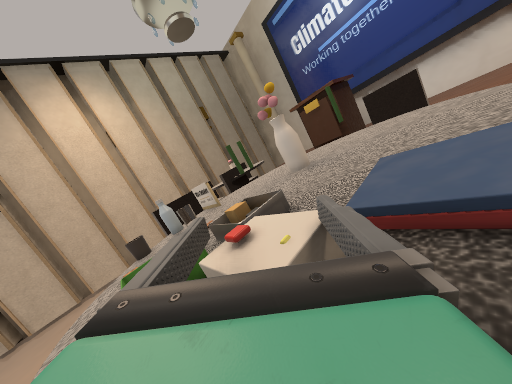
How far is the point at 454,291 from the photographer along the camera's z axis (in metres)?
0.060

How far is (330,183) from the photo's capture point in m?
0.450

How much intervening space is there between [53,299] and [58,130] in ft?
10.539

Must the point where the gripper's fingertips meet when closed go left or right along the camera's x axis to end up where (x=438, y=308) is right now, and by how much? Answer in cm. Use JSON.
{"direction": "right", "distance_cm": 3.8}

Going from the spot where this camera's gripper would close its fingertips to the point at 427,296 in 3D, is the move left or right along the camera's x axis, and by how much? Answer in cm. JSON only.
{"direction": "right", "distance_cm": 3.9}

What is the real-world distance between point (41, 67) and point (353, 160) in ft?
20.055

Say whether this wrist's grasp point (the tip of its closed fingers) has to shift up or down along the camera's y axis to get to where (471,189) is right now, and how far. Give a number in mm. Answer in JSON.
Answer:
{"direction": "up", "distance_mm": 28}

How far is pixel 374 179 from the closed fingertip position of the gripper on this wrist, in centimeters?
19.5

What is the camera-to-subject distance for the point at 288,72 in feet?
17.826

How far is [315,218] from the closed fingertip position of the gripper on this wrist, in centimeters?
5.6

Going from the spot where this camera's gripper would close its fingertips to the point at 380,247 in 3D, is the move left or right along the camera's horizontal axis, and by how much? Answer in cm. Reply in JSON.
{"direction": "right", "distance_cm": 5.3}

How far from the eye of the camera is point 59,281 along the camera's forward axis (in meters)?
3.403

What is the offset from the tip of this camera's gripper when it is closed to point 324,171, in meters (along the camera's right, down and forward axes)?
(0.208, -0.089, 0.395)

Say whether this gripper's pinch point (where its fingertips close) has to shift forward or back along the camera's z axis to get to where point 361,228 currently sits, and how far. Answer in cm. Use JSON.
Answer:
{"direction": "back", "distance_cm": 7.9}

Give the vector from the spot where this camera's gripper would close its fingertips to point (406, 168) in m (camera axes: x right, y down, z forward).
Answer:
(0.200, -0.058, 0.069)

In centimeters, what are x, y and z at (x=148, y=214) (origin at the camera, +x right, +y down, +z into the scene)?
(-254.9, 53.4, 440.7)

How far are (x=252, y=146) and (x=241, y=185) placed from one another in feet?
12.955

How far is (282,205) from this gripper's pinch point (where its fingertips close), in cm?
23.5

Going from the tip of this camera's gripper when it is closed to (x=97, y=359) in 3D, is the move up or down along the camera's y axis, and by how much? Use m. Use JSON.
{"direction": "down", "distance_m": 0.019}

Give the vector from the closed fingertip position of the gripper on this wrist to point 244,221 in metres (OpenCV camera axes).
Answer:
(-0.027, 0.030, 0.164)
